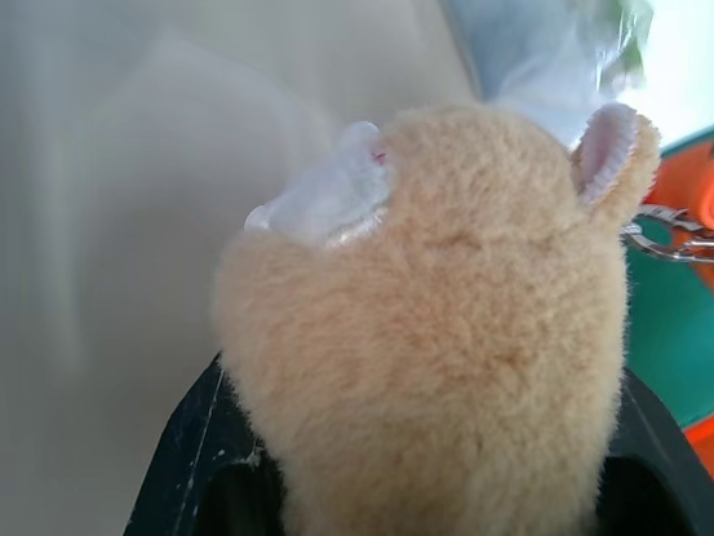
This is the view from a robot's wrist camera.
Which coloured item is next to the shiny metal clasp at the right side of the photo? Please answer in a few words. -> An orange and green item
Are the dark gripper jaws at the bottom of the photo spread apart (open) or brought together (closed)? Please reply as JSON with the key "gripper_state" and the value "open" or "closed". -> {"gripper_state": "open"}
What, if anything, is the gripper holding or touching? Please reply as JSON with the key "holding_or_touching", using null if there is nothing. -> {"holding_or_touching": "tan plush toy"}
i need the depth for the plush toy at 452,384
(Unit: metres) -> The plush toy at 452,384 lies at roughly 0.057 metres from the camera.
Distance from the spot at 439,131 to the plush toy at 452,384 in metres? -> The distance separating the plush toy at 452,384 and the spot at 439,131 is roughly 0.034 metres.
